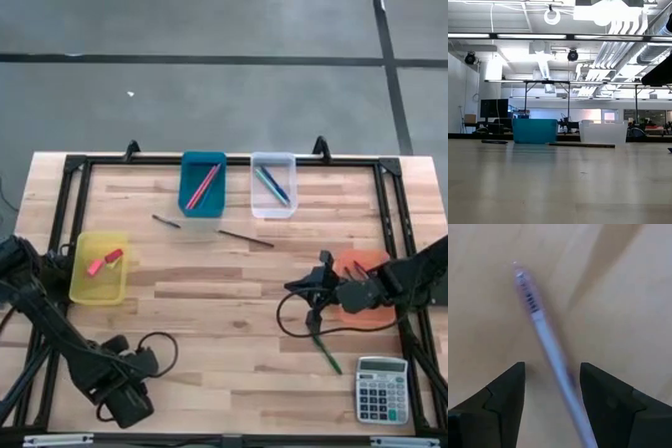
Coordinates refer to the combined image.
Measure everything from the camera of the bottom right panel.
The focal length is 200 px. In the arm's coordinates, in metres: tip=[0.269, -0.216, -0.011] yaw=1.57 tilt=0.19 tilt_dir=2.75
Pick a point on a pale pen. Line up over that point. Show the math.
Pale pen: pixel (546, 339)
Where the gripper would land: (555, 371)
Offset right in the image ~ -0.006 m
Offset up in the image ~ 0.018 m
Image right, in the arm's axes = (cos(yaw), sin(yaw)) = (cos(1.57), sin(1.57)) = (0.001, 1.000)
Image up, in the arm's axes = (-sin(yaw), cos(yaw)) = (-1.000, 0.001)
Move = offset right * image right + offset up * image up = -0.006 * (0.001, 1.000) + 0.018 * (-1.000, 0.001) = (-0.018, -0.006) m
Goal = tip + move = (0.269, -0.216) + (-0.018, -0.006) = (0.251, -0.222) m
Length of the move = sqrt((-0.018)**2 + (-0.006)**2) = 0.019 m
Lined up before moving (within 0.02 m)? 0.019 < 0.02, so yes
